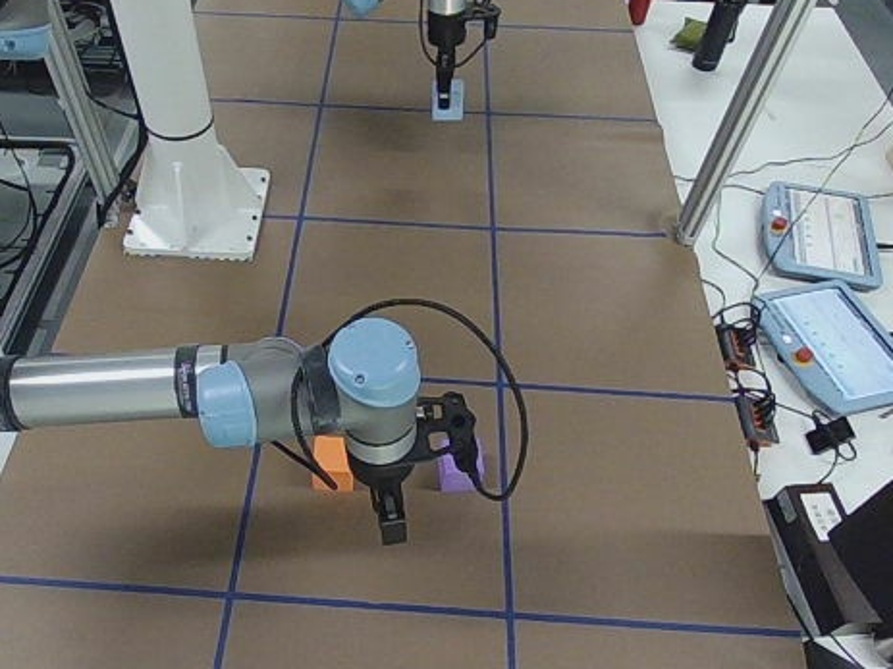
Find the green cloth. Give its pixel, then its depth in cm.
(693, 29), 203.2 cm
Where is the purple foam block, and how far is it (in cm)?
(456, 482), 110.0 cm
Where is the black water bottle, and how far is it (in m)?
(716, 35), 1.928 m
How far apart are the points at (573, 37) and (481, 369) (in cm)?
115.2
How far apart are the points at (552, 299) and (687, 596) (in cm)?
58.3
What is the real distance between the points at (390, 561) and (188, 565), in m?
0.30
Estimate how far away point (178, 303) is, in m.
1.34
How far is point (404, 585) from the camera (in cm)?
102.9
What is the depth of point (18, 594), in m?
1.02
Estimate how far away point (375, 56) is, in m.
1.82
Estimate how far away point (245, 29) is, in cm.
189.0
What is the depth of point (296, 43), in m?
1.86
